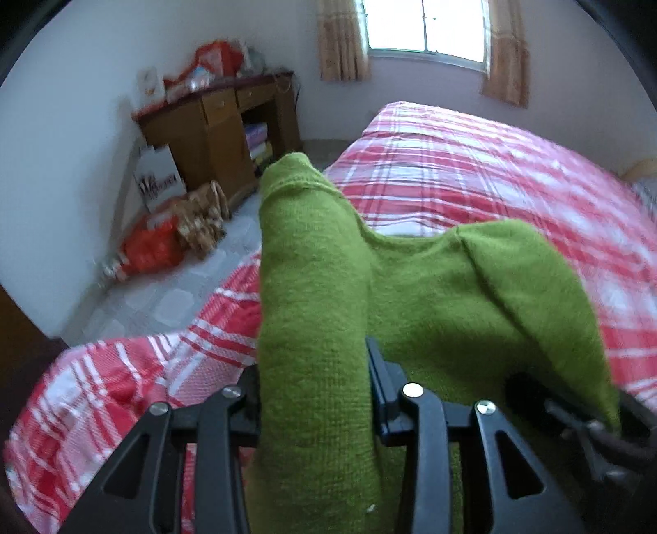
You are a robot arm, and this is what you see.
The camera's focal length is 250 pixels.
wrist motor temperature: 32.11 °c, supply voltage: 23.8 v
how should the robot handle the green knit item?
grip it gently and avoid snagging it
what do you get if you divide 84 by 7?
84 divided by 7 is 12.
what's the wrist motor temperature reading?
the wrist motor temperature is 32.11 °c.
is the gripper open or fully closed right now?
the gripper looks open, with its jaws spread apart around the fabric.
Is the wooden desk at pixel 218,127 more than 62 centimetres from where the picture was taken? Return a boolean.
true
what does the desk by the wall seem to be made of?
brown wood
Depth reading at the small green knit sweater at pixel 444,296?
12 centimetres
